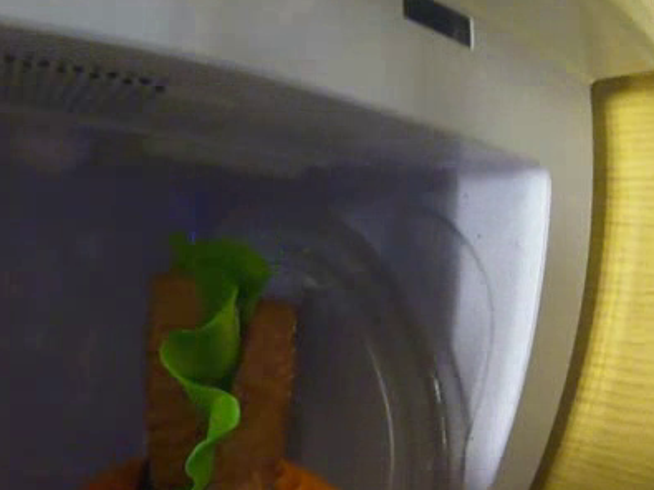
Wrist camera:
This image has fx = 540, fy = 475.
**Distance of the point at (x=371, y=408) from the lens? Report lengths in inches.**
The point at (x=371, y=408) sits about 7.2 in away.

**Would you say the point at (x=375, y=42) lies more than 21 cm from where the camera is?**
No.

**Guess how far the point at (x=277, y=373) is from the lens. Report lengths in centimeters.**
Estimated at 12.5 cm.

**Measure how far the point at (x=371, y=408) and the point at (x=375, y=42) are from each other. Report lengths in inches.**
That's roughly 5.4 in.

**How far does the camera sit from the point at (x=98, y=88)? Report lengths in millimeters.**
Close to 98 mm.

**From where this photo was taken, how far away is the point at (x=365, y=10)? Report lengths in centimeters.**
9.6 cm, roughly.

